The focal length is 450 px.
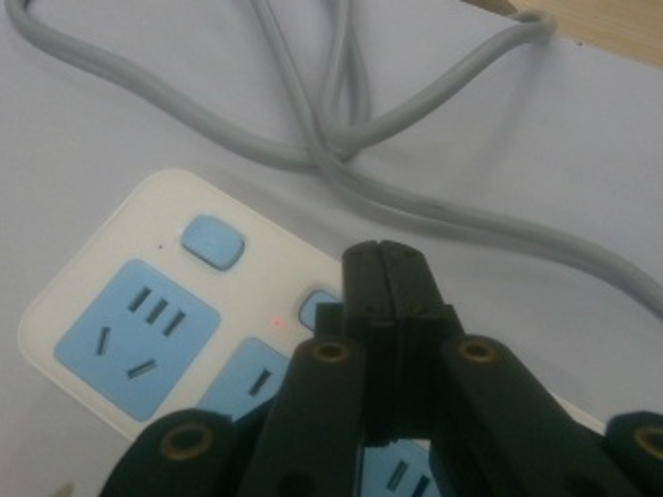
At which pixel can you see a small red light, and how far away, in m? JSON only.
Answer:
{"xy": [278, 324], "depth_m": 0.126}

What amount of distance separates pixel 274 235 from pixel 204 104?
8.4 centimetres

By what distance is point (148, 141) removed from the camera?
182 millimetres

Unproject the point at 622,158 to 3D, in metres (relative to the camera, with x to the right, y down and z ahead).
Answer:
(0.121, -0.037, 0.183)

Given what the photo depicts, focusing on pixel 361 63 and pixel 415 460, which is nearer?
pixel 415 460

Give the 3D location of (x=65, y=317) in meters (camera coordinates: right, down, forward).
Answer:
(-0.074, 0.019, 0.127)

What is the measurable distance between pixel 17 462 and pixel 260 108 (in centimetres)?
14.9

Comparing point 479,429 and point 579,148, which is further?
point 579,148

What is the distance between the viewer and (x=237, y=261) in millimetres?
133

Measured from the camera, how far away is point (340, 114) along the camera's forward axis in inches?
7.28

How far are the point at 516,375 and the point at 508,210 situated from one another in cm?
12.1

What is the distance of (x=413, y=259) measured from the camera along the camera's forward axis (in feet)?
0.34

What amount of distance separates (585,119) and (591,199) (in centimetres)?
3.9

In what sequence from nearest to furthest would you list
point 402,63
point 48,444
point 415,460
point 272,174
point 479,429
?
1. point 479,429
2. point 415,460
3. point 48,444
4. point 272,174
5. point 402,63

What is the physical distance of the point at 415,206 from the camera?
16.0 centimetres

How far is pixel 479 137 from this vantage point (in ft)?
0.61

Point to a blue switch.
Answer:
[311, 305]

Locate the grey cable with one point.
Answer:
[398, 197]

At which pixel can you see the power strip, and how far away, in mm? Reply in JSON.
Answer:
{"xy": [137, 311], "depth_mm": 127}

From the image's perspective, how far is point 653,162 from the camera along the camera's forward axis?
183 millimetres

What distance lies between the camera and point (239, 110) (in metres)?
0.19
